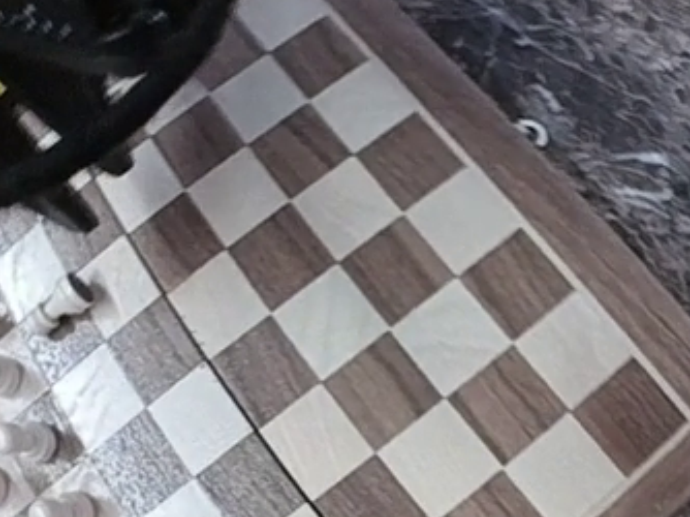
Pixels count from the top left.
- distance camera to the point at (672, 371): 22.5 centimetres
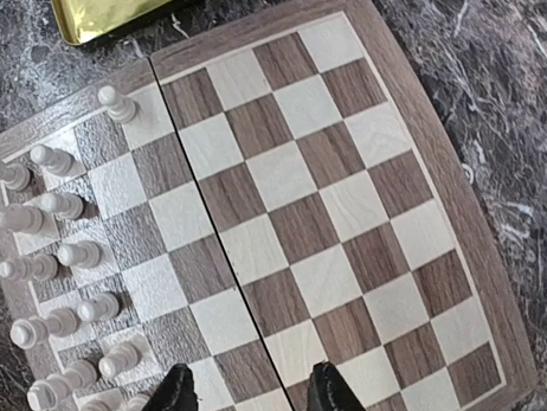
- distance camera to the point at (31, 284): 21.2 centimetres
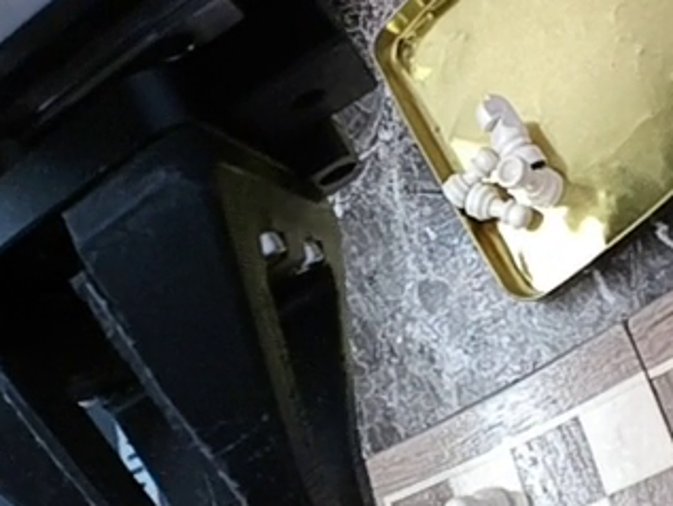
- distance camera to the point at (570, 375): 25.1 centimetres
